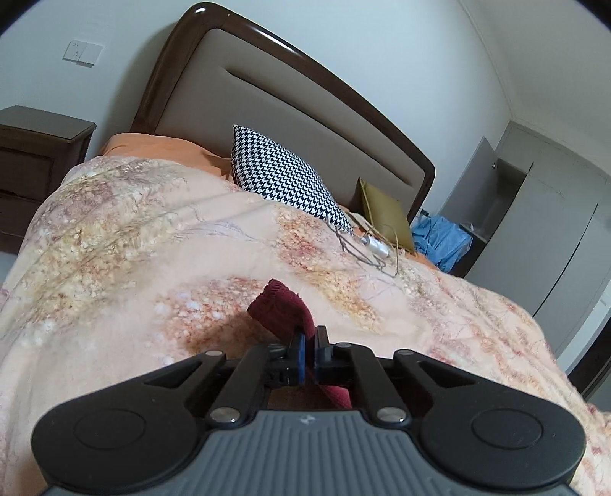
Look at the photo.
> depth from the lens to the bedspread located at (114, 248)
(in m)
0.207
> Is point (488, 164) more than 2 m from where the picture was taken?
yes
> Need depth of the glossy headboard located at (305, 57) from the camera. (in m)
1.004
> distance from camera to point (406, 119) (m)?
1.691
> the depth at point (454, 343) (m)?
0.497
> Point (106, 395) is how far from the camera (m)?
0.056
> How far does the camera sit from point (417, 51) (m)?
1.376
